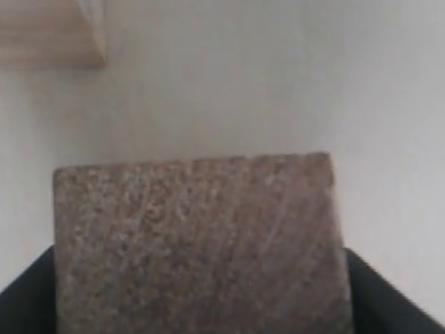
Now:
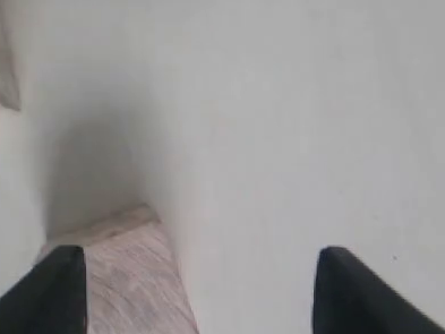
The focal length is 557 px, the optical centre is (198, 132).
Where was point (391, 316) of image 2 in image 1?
on the gripper
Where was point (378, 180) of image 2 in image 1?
out of view
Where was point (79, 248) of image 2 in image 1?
on the gripper
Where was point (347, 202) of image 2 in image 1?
out of view
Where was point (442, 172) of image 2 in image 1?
out of view
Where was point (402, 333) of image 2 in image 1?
on the gripper
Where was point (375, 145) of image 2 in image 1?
out of view
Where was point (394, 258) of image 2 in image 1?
out of view
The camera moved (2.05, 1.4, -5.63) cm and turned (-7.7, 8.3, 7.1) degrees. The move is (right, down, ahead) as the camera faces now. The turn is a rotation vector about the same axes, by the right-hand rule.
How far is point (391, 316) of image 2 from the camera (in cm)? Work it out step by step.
Same point in image 1: it moves with the camera, so can't triangulate
Estimated depth ≈ 8.8 cm
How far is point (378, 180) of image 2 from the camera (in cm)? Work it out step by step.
Same point in image 1: out of view, so can't triangulate
Estimated depth ≈ 21.7 cm
